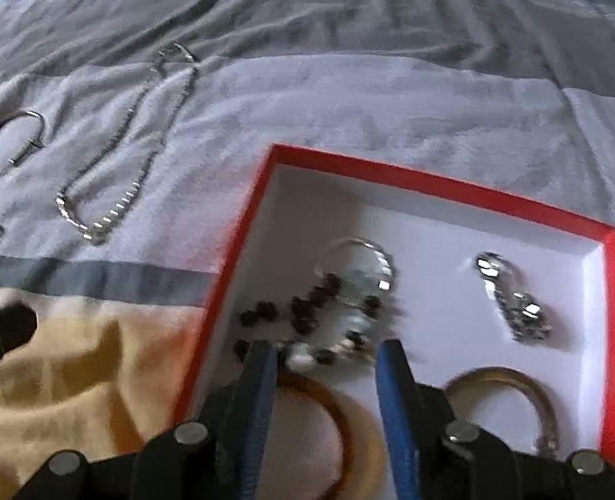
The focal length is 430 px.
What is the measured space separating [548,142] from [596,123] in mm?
67

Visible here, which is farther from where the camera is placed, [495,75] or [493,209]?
[495,75]

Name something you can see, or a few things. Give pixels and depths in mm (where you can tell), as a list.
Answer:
- metal bangle (532, 394)
- dark bead bracelet (307, 309)
- amber bangle (342, 429)
- red box (613, 328): 180 mm
- silver bangle (8, 144)
- silver necklace (124, 162)

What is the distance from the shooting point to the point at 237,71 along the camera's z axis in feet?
0.996

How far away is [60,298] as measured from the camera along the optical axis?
0.219 meters

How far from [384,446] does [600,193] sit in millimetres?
222

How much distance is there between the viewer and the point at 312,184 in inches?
9.53

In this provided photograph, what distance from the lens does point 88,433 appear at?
0.184 meters

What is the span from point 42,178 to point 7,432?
0.574 ft

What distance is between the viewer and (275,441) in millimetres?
191

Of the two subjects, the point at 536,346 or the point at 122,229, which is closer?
the point at 536,346

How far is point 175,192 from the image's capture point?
0.831ft

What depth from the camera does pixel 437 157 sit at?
0.856 ft

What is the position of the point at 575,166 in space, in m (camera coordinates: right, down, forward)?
(0.188, -0.058, 0.254)

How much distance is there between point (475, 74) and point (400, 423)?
295mm

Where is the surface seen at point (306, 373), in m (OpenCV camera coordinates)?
(-0.001, 0.061, 0.205)

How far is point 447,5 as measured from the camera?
348 millimetres

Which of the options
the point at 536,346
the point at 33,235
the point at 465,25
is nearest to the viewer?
the point at 536,346
